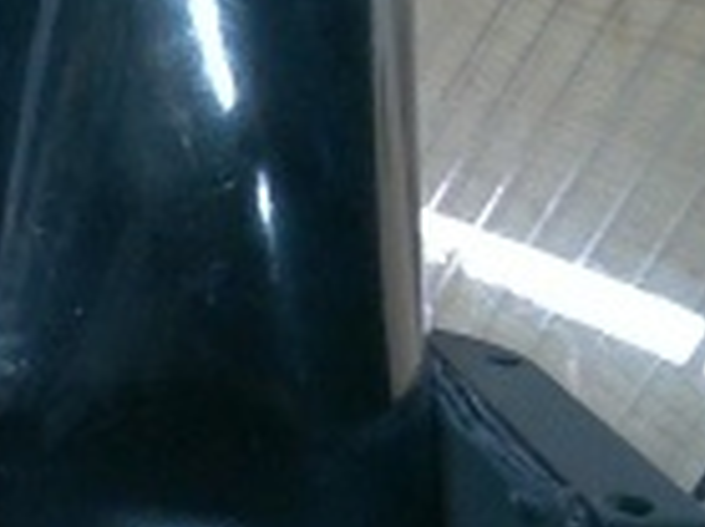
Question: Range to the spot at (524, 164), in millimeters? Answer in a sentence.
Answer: The spot at (524, 164) has a depth from the camera of 238 millimeters.

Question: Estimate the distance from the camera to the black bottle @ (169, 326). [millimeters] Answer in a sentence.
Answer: The camera sees the black bottle @ (169, 326) at a depth of 83 millimeters.

